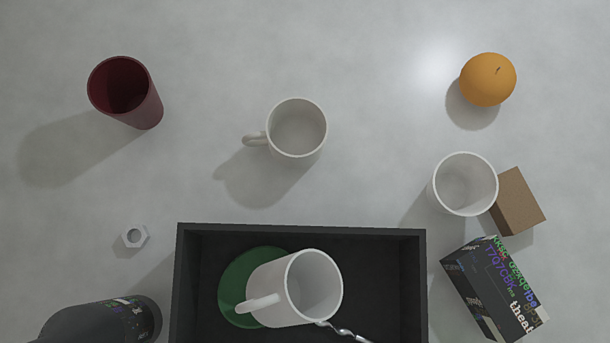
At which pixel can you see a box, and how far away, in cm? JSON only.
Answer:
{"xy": [494, 290], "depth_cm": 61.3}

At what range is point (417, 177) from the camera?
714mm

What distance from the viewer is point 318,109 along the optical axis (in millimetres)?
658

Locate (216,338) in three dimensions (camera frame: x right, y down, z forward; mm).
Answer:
(-123, 231, 661)

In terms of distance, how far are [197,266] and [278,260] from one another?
16.4 cm

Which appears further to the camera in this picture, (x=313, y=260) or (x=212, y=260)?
(x=212, y=260)

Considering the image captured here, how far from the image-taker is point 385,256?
687mm

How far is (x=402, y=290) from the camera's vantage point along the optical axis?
65.8 cm

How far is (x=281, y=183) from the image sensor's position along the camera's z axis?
2.323ft

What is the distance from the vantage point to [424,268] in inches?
22.43

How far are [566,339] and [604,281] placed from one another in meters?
0.102

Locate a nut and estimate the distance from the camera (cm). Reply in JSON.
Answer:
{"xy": [130, 231], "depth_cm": 67.9}

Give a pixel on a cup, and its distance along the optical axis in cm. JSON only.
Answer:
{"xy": [463, 184], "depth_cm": 70.9}

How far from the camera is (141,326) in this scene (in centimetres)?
57.6

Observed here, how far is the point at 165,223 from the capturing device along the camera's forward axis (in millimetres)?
693

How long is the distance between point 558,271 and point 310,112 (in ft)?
1.396

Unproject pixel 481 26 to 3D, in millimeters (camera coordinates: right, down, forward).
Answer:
(282, -231, 763)

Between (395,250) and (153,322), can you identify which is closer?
(153,322)

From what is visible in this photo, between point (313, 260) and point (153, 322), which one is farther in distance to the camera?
point (153, 322)

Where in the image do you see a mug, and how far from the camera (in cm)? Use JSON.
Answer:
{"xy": [304, 289], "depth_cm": 59.8}

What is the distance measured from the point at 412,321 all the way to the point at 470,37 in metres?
0.451
